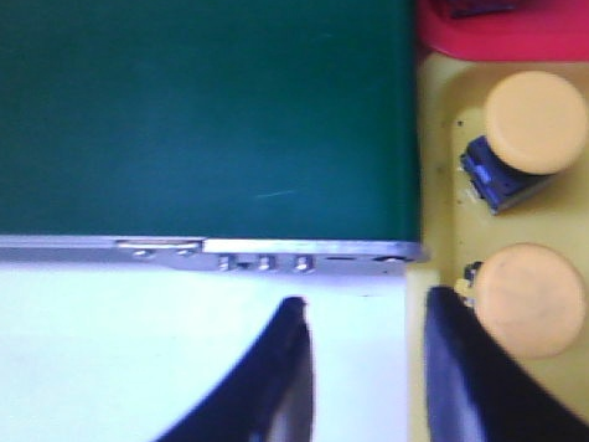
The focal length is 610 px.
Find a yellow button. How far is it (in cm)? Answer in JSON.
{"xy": [536, 112], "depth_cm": 21.9}
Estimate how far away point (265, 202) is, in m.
0.223
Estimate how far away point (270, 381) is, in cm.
8.2
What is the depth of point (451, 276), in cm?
27.0
